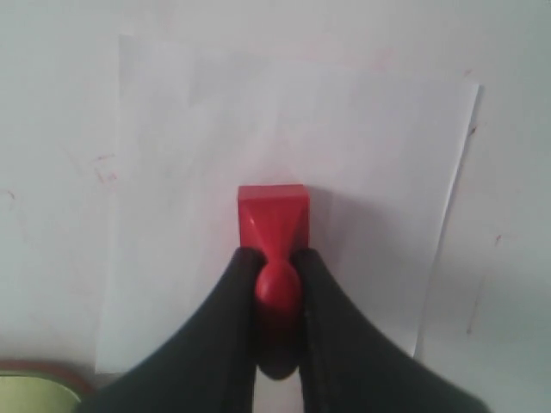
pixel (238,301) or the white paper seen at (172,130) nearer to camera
I'd say pixel (238,301).
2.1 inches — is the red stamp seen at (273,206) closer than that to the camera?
Nope.
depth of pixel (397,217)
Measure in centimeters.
13.4 centimeters.
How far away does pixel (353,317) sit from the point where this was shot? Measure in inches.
Roughly 3.3 inches from the viewpoint.
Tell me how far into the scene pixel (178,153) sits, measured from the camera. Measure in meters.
0.126 meters from the camera.
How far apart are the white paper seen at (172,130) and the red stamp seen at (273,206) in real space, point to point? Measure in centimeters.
That's roughly 3.8 centimeters.
